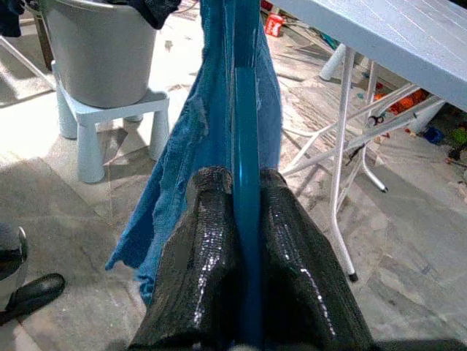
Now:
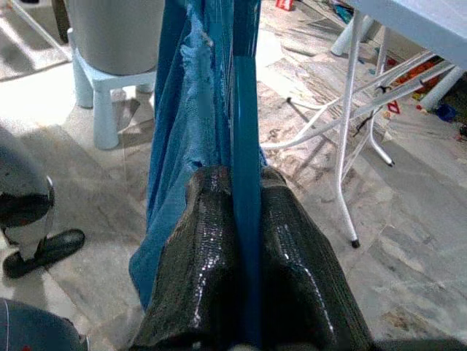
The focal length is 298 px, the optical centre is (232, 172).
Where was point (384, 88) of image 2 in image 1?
[377, 118]
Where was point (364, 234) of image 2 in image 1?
[361, 266]
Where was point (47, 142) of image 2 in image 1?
[27, 177]
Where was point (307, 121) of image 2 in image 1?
[299, 148]
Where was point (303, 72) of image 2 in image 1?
[293, 98]
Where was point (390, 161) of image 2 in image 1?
[383, 188]
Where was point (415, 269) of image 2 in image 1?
[415, 302]
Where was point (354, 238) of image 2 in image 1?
[352, 271]
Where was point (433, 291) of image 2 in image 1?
[435, 326]
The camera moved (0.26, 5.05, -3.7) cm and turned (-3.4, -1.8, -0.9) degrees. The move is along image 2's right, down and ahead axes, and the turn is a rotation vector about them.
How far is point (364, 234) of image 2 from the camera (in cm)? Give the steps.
Match in image 1: (361, 266)
Lens distortion: small
Corrected for the turn = (361, 266) rotated by (3.4, 1.8, 0.9) degrees = (369, 250)
Disparity in y = 250 - 234 = 16 px
Pixels from centre = 250 - 172 = 78 px
Depth = (focal length × move down - pixels from centre × move ahead) / disparity = (298 × 5.05 - 78 × (-3.7)) / 16 = (1504.9 - (-288.6)) / 16 = 1793.5 / 16 = 112.1 cm
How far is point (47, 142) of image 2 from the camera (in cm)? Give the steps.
Match in image 1: (27, 177)
Lens distortion: small
Corrected for the turn = (27, 177) rotated by (3.4, 1.8, 0.9) degrees = (40, 156)
Disparity in y = 156 - 142 = 14 px
Pixels from centre = 156 - 172 = -16 px
Depth = (focal length × move down - pixels from centre × move ahead) / disparity = (298 × 5.05 - (-16) × (-3.7)) / 14 = (1504.9 - 59.2) / 14 = 1445.7 / 14 = 103.3 cm
